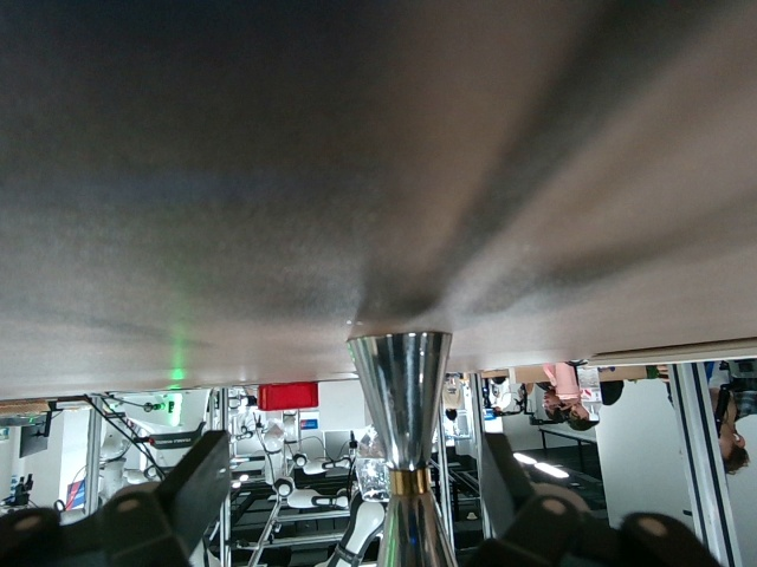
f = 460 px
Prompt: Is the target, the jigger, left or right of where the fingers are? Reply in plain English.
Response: Horizontally, the jigger is offset from the gripper to the right.

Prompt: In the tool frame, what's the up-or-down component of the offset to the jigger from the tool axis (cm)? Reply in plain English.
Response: In the gripper frame, the vertical correction needed to align with the jigger is 3.4 cm up.

